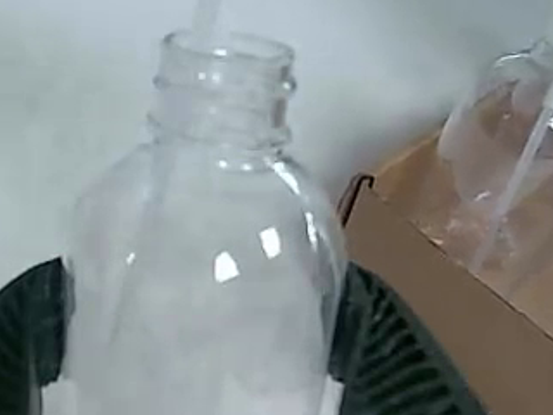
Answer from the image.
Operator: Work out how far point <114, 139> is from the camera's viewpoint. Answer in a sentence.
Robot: Its depth is about 12.5 inches.
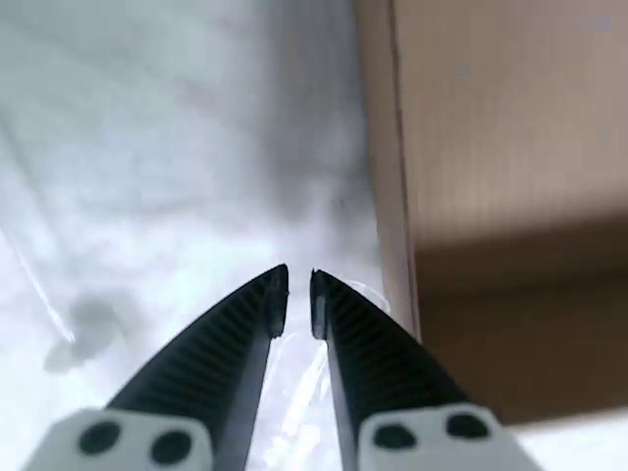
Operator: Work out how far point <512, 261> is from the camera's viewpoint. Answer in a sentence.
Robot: Its depth is about 7.0 inches.
